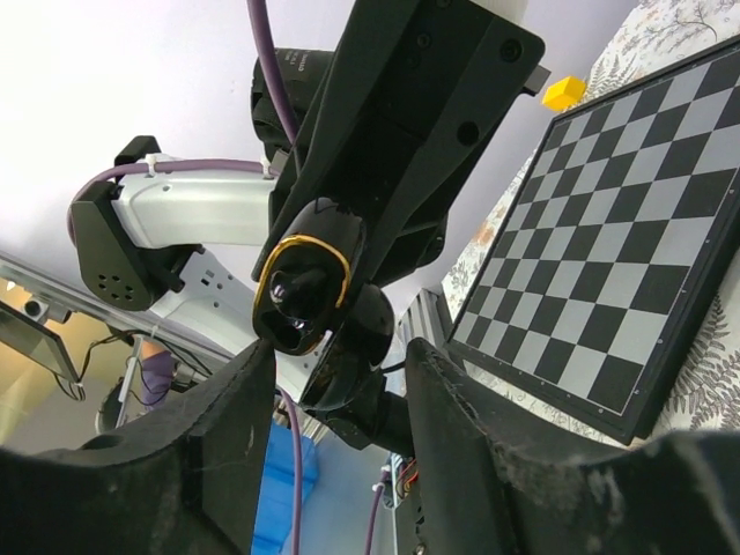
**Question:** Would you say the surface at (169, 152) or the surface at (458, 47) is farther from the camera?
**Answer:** the surface at (169, 152)

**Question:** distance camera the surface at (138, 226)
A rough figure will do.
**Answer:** 0.37 metres

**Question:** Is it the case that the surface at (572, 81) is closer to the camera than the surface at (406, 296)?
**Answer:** yes

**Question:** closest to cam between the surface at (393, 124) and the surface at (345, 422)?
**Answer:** the surface at (393, 124)

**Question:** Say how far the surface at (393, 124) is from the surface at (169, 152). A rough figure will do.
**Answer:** 0.62 metres

